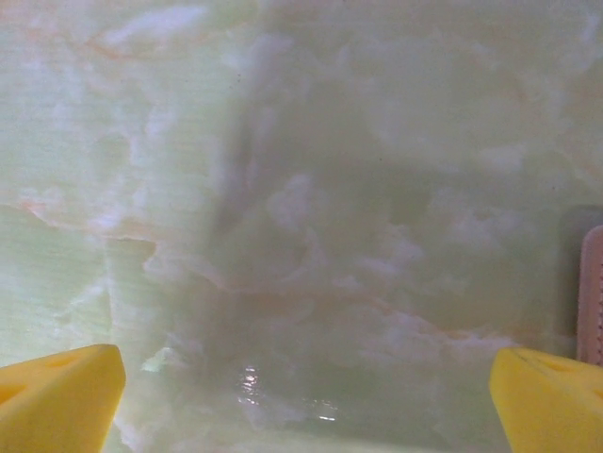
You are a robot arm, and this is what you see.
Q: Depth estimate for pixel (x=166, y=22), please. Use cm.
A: 10.2 cm
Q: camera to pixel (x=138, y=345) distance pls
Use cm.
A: 10.9 cm
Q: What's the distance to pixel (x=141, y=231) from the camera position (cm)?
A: 10.7 cm
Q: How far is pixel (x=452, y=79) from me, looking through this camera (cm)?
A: 9.4 cm
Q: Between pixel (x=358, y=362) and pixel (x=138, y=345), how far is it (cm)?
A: 6.4 cm
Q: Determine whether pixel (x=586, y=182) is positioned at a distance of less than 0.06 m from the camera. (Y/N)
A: N
